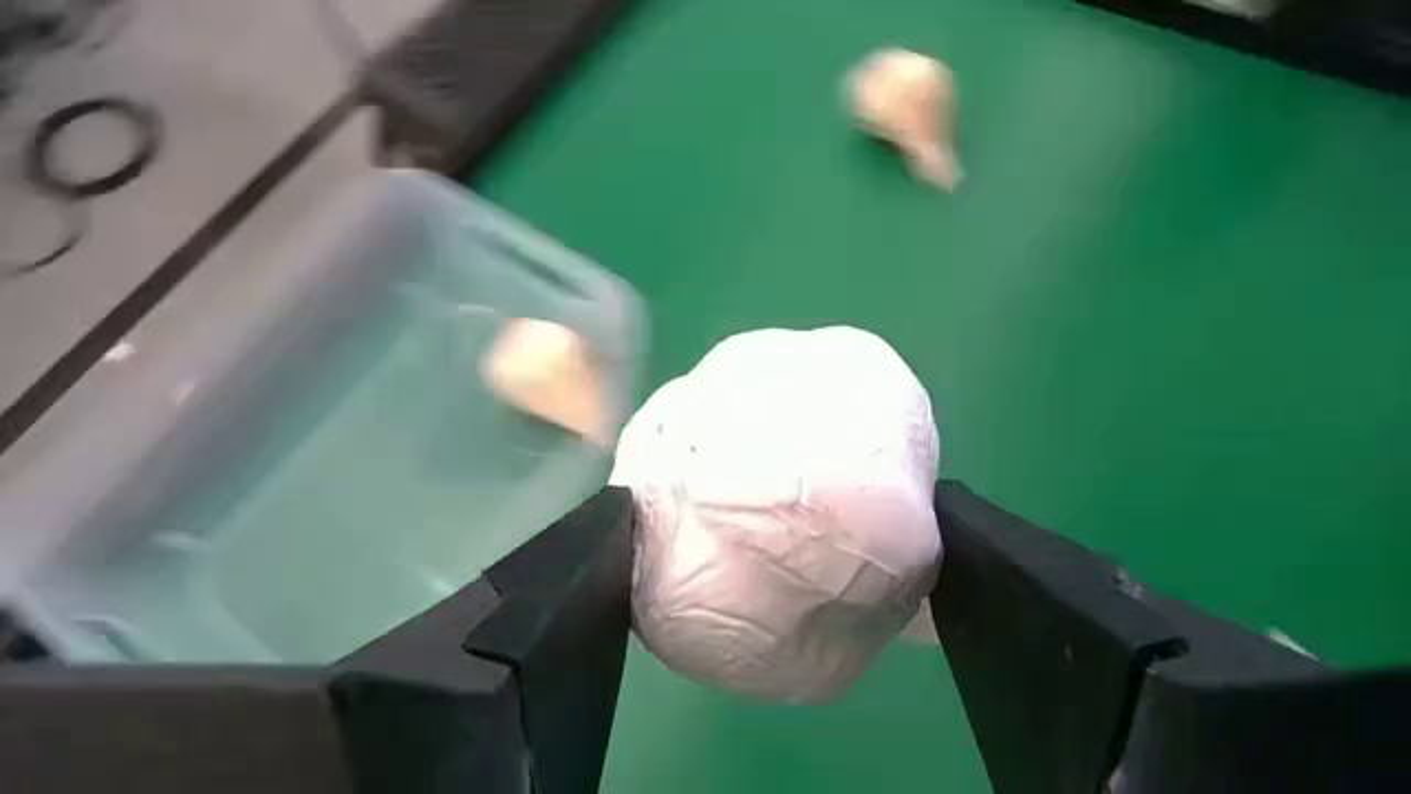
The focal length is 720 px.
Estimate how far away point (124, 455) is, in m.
0.252
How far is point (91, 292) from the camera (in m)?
1.447
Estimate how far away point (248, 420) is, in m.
0.291
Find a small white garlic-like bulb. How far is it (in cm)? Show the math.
Position in the image: (898, 87)
Edges: (892, 141), (951, 76)
Apparent size = √((951 - 892)² + (141 - 76)²) = 88 px
Physical size ≈ 4.5 cm
Depth = focal length · physical size / apparent size = 720 · 4.5 / 88 = 36.8 cm
